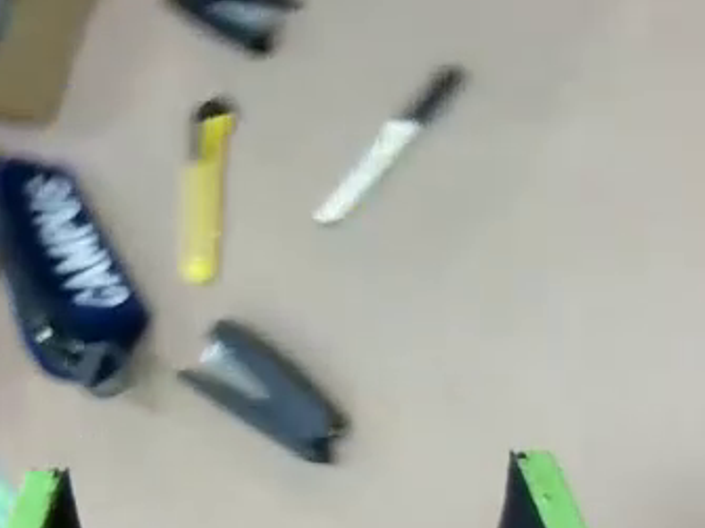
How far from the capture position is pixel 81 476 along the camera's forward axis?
572 mm

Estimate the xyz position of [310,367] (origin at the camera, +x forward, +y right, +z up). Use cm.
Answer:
(50.5, -2.7, -6.8)

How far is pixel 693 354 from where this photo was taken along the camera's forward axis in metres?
0.400

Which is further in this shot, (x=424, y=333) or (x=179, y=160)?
(x=179, y=160)

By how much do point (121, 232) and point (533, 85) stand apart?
0.344m

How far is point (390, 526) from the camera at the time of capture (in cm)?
45.6

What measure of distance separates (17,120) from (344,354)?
41.0 cm

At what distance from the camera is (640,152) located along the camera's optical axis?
439mm

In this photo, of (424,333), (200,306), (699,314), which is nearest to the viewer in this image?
(699,314)

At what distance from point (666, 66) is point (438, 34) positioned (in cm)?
15.9

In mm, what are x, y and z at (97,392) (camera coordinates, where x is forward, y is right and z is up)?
(534, -185, -94)

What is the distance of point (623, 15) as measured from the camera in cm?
46.0

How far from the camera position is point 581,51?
468 millimetres

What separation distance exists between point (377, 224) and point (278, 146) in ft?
0.344

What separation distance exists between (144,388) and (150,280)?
8.4cm

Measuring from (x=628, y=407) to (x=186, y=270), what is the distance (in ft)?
1.080

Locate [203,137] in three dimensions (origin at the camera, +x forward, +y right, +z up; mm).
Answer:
(583, -114, 99)

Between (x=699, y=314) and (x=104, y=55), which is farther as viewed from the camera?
(x=104, y=55)

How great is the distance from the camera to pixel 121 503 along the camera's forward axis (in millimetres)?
548

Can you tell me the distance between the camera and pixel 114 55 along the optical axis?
66.2cm

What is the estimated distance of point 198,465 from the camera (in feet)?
1.727

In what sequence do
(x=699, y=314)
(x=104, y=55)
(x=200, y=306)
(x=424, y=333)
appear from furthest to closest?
(x=104, y=55)
(x=200, y=306)
(x=424, y=333)
(x=699, y=314)

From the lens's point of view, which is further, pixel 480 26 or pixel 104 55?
pixel 104 55
